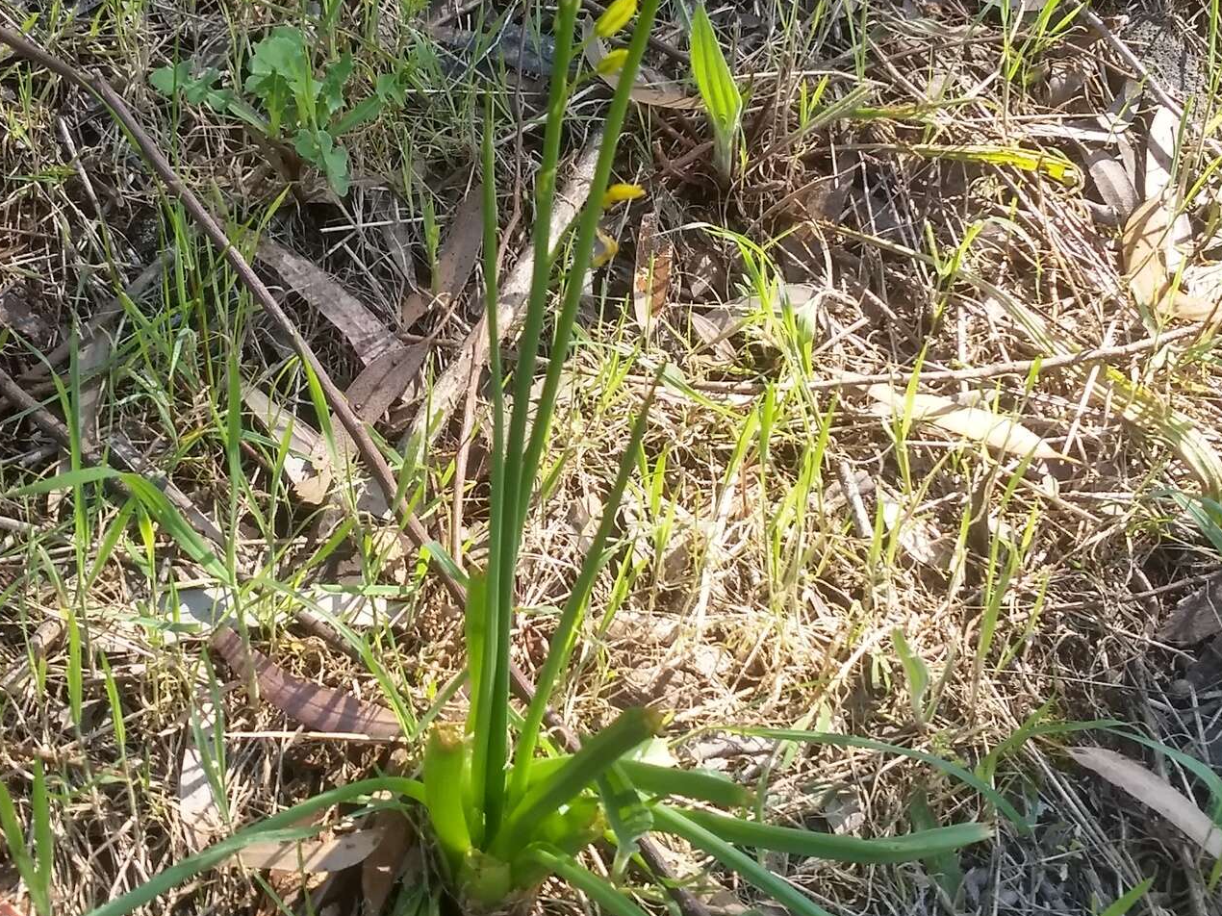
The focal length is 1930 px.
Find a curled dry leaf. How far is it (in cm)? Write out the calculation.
Position in the image: (1170, 241)
Endpoints: (1157, 110), (1186, 320)
Size in pixels = √((1186 - 1157)² + (320 - 110)²) = 212 px
Actual size ≈ 9.7 cm
Depth = focal length · actual size / size in pixels = 1930 · 9.7 / 212 = 88.3 cm
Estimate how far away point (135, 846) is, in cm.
67.6
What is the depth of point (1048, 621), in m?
0.78
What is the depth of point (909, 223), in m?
0.89
